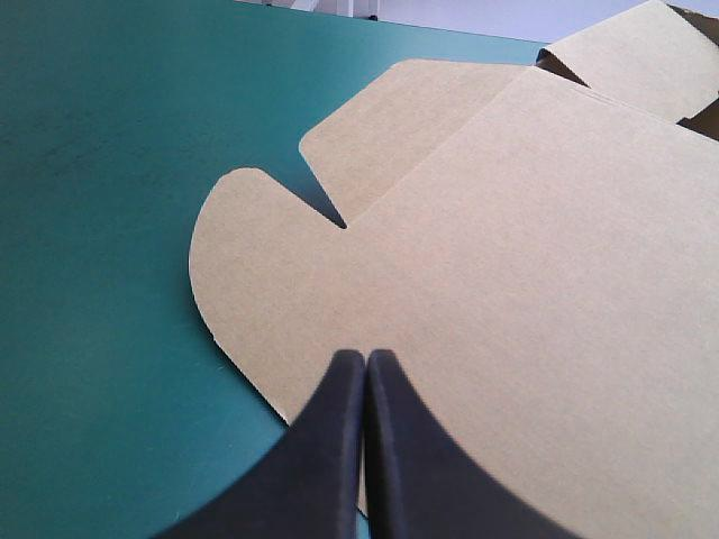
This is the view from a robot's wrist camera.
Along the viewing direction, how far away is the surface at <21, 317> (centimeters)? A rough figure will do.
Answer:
31 cm
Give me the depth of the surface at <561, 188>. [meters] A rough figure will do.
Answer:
0.33 m
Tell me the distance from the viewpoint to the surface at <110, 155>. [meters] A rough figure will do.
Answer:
0.43 m
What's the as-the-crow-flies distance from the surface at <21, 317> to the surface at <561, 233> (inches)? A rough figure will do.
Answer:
12 in
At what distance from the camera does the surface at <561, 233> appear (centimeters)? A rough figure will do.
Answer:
31 cm
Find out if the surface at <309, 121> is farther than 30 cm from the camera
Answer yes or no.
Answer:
yes
